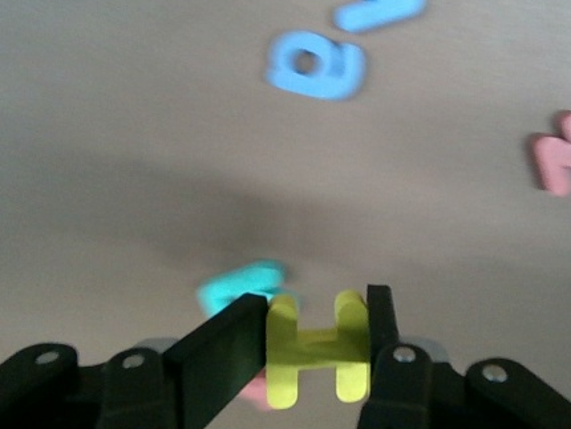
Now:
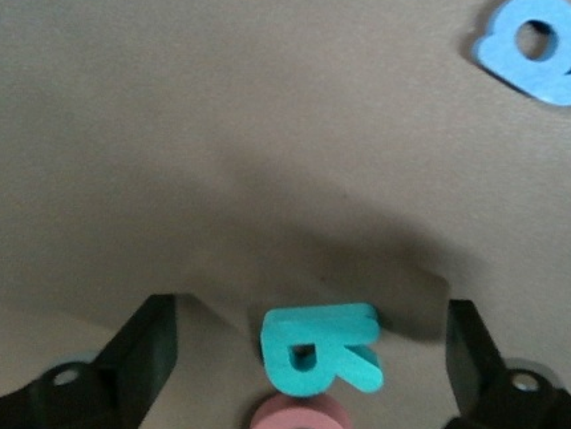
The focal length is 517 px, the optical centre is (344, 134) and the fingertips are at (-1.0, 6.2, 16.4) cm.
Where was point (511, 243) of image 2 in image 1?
[348, 192]
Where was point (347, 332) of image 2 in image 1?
[258, 281]
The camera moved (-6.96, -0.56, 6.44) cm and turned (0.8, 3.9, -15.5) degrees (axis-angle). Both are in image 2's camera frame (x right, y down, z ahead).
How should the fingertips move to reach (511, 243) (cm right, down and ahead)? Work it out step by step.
Match in image 1: (348, 192)
Lens distortion: small
With the camera's turn undone = (348, 192) rotated by (-0.8, -3.9, 15.5) degrees = (296, 194)
Shift in x = 296 - 511 = -215 px
Pixels from centre = 296 - 344 = -48 px
Depth = (focal length * move right - pixels from centre * move ahead) / shift = (517 * (-6.96) - (-48) * 6.44) / (-215) = (-3598.32 - (-309.12)) / (-215) = -3289.2 / (-215) = 15.3 cm
Right of the camera = (x - centre x) * depth / focal length = (511 - 344) * 15.3 / 517 = 4.9 cm
Down from the camera = (y - centre y) * depth / focal length = (243 - 134) * 15.3 / 517 = 3.2 cm
Offset = (right, down, depth) - fingertips = (4.9, 3.2, 15.3) - (-1.0, 6.2, 16.4) = (5.9, -3.0, -1.1) cm
Would closing now pinch that exact spot? no
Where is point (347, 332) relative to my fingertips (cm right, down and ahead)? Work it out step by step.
Match in image 1: (258, 281)
Lens distortion: small
With the camera's turn undone = (258, 281) rotated by (-0.8, -3.9, 15.5) degrees = (183, 257)
Shift in x = 183 - 347 = -164 px
Pixels from centre = 183 - 344 = -161 px
Depth = (focal length * move right - pixels from centre * move ahead) / shift = (517 * (-6.96) - (-161) * 6.44) / (-164) = (-3598.32 - (-1036.84)) / (-164) = -2561.48 / (-164) = 15.6 cm
Right of the camera = (x - centre x) * depth / focal length = (347 - 344) * 15.6 / 517 = 0.1 cm
Down from the camera = (y - centre y) * depth / focal length = (332 - 134) * 15.6 / 517 = 6.0 cm
Offset = (right, down, depth) - fingertips = (0.1, 6.0, 15.6) - (-1.0, 6.2, 16.4) = (1.1, -0.2, -0.8) cm
Would closing now pinch that exact spot? yes
